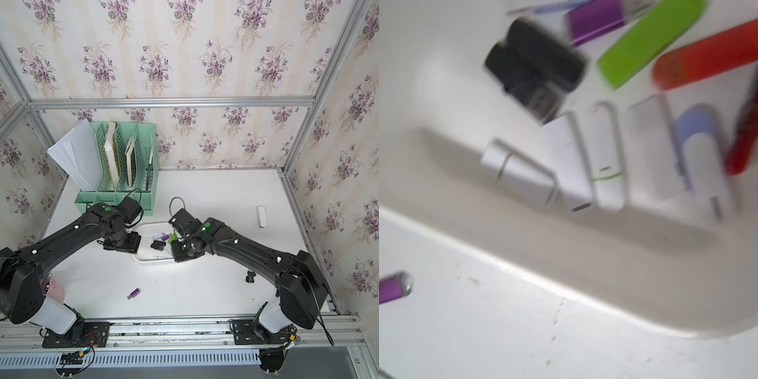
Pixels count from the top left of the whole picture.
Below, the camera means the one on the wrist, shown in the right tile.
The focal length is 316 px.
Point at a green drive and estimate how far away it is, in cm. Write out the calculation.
Location: (654, 33)
Opposite edges: (640, 19), (665, 48)
Size in pixels = √((665 - 640)² + (48 - 19)²) = 38 px
True size ≈ 2.0 cm
Depth = focal length × true size / size in pixels = 316 × 2.0 / 38 = 16.6 cm
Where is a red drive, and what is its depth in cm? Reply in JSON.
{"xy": [722, 51], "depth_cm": 15.9}
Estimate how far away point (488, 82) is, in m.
0.206
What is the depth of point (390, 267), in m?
0.258
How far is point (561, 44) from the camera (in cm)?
18.6
